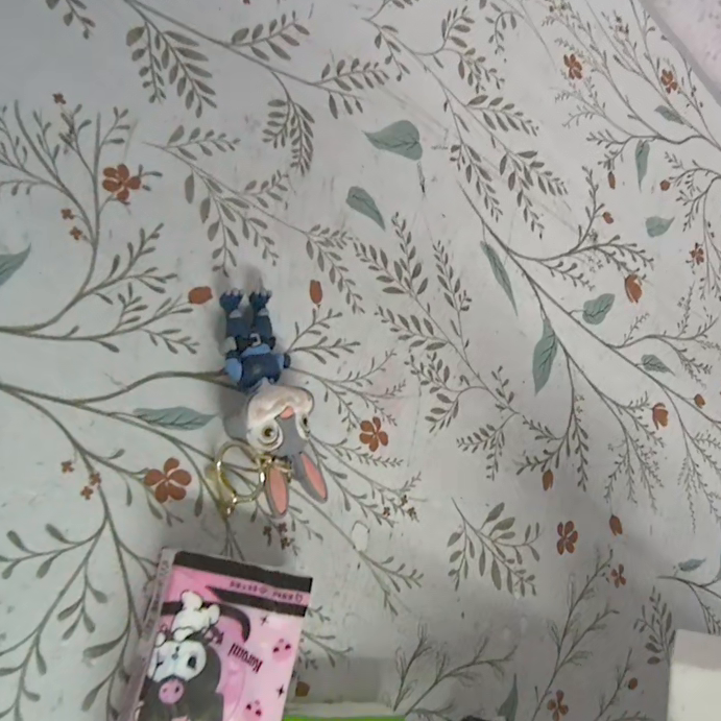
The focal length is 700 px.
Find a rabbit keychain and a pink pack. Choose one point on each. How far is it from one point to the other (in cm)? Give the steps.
Rabbit keychain: pixel (265, 402), depth: about 26.0 cm
Pink pack: pixel (215, 672), depth: about 24.0 cm
Difference across the image: about 8.7 cm
Depth difference = 26.0 - 24.0 = 2.0 cm
Straight-line distance = sqrt(difference across the image^2 + depth difference^2) = sqrt(8.7^2 + 2.0^2) = 8.9 cm
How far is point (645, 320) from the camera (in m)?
0.43
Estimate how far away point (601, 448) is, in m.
0.40
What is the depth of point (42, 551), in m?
0.23
